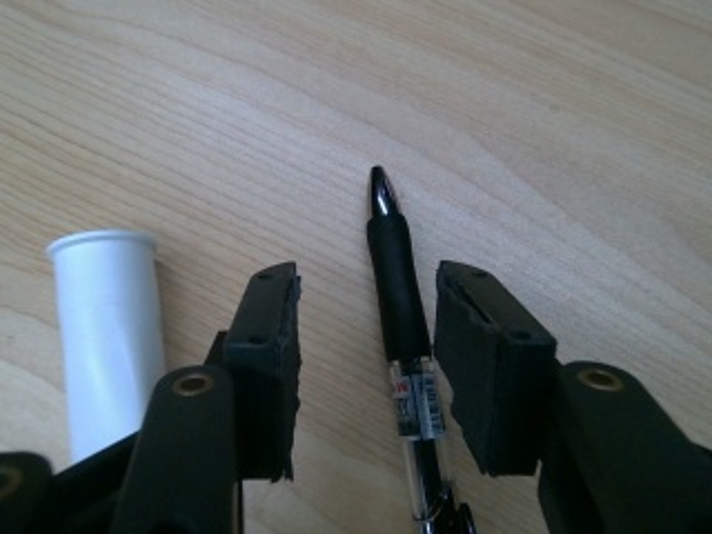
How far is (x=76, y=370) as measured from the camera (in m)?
0.109

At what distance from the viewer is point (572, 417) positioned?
0.064 metres

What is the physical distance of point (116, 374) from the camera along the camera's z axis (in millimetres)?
109

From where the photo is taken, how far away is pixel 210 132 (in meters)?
0.149

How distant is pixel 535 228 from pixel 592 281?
0.021 m

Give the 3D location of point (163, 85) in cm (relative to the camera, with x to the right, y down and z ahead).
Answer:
(-6.3, -5.9, 15.3)

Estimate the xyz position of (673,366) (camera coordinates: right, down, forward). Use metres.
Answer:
(0.084, 0.026, 0.133)

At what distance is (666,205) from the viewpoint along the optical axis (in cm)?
14.4

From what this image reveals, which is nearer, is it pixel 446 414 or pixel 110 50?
pixel 446 414

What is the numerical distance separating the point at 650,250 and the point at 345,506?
0.109 metres

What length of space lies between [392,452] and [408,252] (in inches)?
2.08

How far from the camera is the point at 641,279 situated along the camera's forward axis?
138mm

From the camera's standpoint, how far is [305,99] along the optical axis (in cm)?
15.2

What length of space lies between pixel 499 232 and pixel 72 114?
0.139 metres

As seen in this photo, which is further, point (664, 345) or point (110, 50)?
point (110, 50)

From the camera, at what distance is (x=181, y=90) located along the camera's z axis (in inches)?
6.01

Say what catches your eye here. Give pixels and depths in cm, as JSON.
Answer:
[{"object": "white tube", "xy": [112, 334], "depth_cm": 11.1}, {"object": "black pen", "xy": [399, 290], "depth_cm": 12.8}]

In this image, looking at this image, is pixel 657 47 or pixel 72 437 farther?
pixel 657 47
